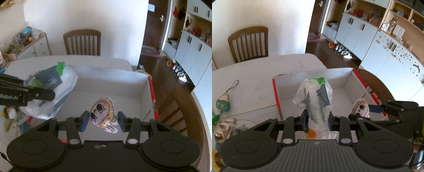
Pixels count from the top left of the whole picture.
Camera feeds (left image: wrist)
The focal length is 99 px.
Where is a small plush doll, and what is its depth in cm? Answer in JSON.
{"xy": [102, 112], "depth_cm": 13.4}
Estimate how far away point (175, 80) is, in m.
1.617
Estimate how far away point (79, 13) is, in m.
0.870
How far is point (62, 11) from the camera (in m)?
0.826
